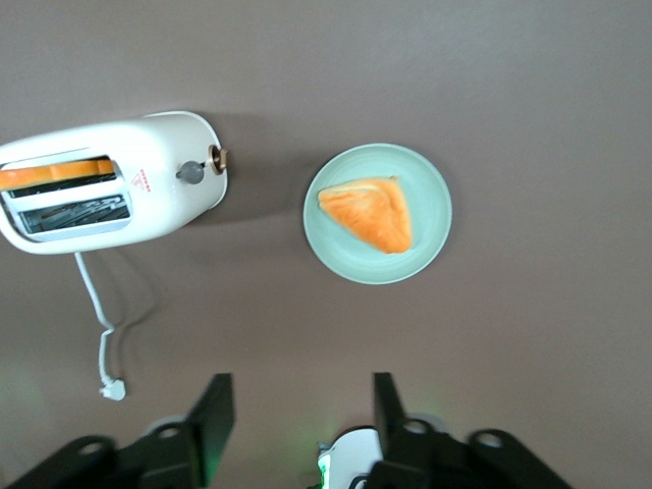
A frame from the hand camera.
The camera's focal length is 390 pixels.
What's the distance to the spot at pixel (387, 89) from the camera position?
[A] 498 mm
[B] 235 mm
[A]
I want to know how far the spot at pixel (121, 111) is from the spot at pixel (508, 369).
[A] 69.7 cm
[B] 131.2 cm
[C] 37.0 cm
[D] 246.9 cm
[A]
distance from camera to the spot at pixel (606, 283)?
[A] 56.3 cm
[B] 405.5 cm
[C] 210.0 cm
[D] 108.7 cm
[A]
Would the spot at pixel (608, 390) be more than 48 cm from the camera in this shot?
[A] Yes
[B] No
[A]
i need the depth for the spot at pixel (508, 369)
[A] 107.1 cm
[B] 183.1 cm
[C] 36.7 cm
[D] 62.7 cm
[D]
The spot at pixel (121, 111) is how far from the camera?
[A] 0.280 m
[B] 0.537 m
[B]
